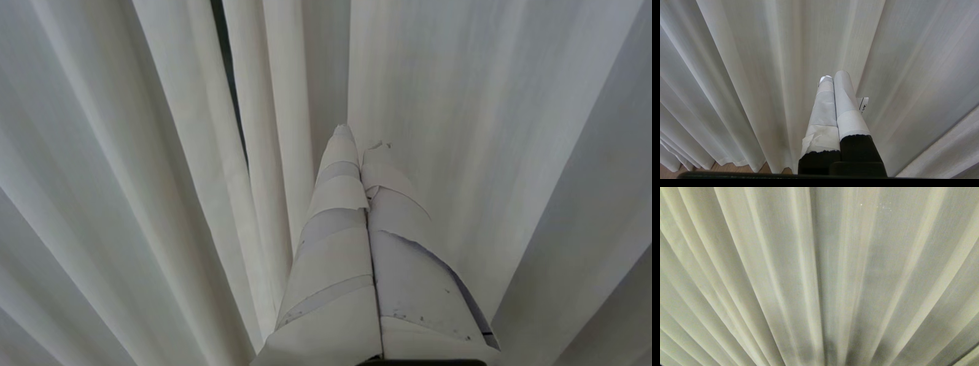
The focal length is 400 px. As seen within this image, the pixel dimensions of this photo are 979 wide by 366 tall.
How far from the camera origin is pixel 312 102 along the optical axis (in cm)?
40.7

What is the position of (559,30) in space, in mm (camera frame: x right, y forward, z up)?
(193, 329, 126)

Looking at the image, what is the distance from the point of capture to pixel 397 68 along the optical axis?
0.39 m

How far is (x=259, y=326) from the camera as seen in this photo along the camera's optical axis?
635 millimetres

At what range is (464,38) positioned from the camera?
361 mm

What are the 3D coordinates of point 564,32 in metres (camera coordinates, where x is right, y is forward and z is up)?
(0.197, 0.329, 0.124)

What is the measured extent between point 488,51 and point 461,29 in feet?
0.10

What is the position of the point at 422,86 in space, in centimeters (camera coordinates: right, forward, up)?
(9.6, 39.8, 9.6)

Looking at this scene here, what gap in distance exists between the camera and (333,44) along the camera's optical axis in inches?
14.91

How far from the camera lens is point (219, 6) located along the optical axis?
1.077 feet

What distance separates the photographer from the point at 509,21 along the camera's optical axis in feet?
1.11

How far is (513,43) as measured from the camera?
0.35 m

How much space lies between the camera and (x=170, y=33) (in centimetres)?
33.1

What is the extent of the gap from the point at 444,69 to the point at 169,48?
24.9 centimetres
